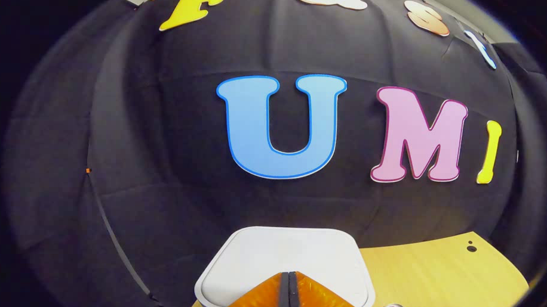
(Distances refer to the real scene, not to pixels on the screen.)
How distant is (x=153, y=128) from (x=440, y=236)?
1205 mm

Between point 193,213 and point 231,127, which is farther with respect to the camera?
point 193,213

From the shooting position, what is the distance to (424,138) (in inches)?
17.13

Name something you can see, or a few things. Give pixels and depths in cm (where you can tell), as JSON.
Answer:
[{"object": "light wooden table", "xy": [443, 280]}, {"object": "white garbage bin", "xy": [288, 256], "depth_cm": 22.5}]

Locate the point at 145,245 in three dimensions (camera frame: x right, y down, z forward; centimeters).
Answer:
(-49.9, 36.7, 52.1)

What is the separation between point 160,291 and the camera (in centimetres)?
52.6

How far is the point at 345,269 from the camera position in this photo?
187 millimetres

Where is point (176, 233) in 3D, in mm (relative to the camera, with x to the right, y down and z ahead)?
(-379, 330, 600)

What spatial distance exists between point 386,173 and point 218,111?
1.684 feet

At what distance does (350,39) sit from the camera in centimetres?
42.1

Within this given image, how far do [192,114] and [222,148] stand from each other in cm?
14.4

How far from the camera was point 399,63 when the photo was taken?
412 mm

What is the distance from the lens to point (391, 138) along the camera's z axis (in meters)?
0.456

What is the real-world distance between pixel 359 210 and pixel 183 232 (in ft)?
2.085

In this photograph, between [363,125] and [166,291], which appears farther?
[166,291]

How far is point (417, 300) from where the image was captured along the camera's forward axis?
0.261 metres

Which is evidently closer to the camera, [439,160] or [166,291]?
[439,160]

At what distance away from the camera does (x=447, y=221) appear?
1.615 feet
